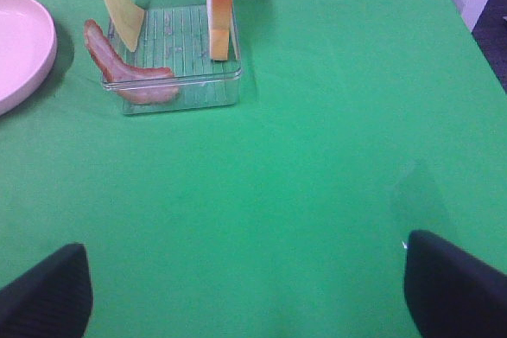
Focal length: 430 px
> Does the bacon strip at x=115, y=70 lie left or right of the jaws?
left
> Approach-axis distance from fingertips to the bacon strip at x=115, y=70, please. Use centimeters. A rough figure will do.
32
